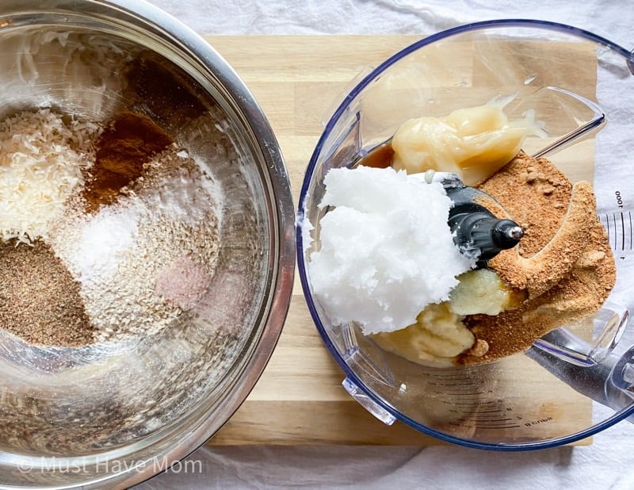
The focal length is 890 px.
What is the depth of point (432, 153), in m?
0.443
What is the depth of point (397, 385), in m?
0.459
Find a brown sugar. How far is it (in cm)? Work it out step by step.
Pixel: (544, 257)
Edge pixels: (525, 349), (559, 171)
Size in the image = sqrt((559 - 525)^2 + (349 - 171)^2) = 181 px
Real size ≈ 9.0 cm
Distance from the camera = focal length * real size / size in the image = 890 * 9.0 / 181 = 44.3 cm
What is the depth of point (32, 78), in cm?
48.3
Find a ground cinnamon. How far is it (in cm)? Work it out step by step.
Pixel: (122, 157)
Edge pixels: (86, 209), (149, 119)
Size in the image = sqrt((149 - 86)^2 + (209 - 119)^2) = 110 px
Real size ≈ 6.1 cm
Distance from the camera = focal length * real size / size in the image = 890 * 6.1 / 110 = 49.4 cm
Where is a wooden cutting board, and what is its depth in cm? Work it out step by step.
Pixel: (299, 346)
Edge pixels: (303, 39), (306, 442)
Size in the image = sqrt((306 - 303)^2 + (442 - 39)^2) = 403 px
Real size ≈ 22.4 cm
Distance from the camera = focal length * real size / size in the image = 890 * 22.4 / 403 = 49.5 cm
